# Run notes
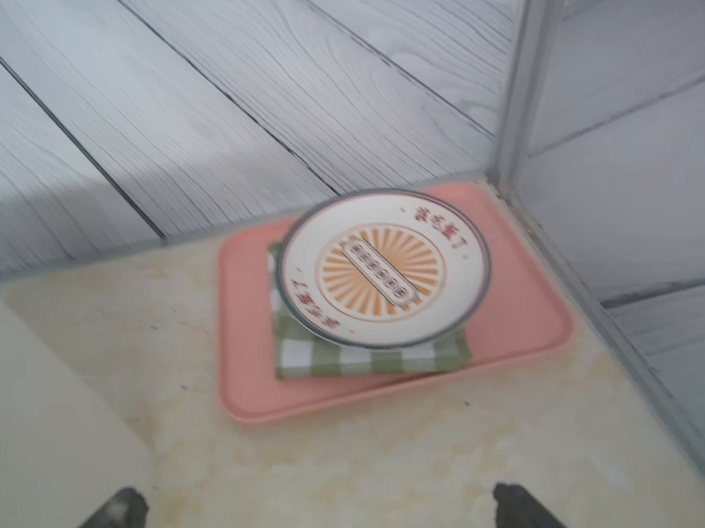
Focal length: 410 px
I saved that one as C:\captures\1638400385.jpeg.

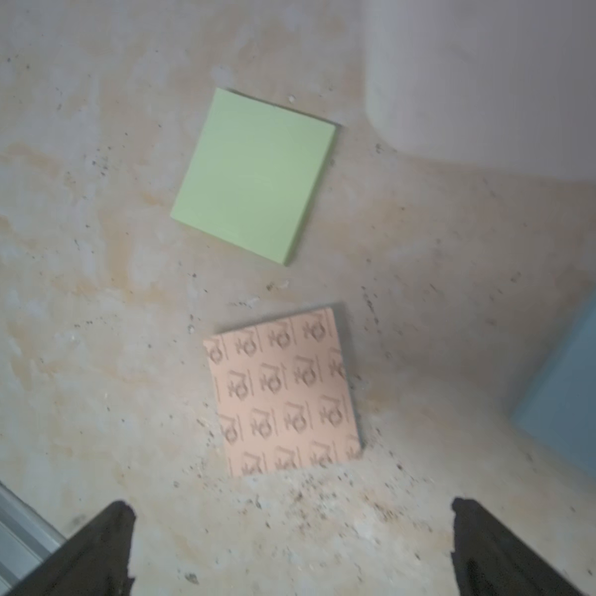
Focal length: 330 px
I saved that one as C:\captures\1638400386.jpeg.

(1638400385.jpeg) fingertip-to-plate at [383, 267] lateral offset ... Right by 4.8 cm
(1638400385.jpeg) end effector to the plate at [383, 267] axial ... 27.4 cm
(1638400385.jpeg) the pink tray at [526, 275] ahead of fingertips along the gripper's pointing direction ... 27.2 cm
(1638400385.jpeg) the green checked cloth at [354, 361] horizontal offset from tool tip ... Right by 1.7 cm
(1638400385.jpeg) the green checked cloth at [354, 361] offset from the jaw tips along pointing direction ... 19.1 cm
